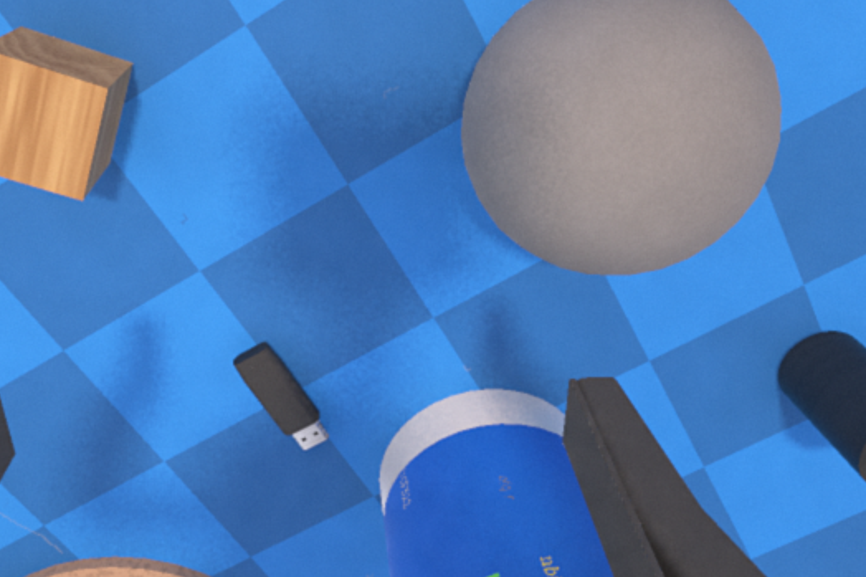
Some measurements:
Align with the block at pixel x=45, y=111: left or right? left
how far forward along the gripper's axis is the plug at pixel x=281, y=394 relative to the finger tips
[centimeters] 8.1 centimeters
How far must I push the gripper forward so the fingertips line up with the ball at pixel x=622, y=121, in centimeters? 3.6 centimeters
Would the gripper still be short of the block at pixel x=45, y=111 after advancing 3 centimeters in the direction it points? yep
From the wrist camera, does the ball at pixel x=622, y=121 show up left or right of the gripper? right
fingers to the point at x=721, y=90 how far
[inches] 3.3 inches
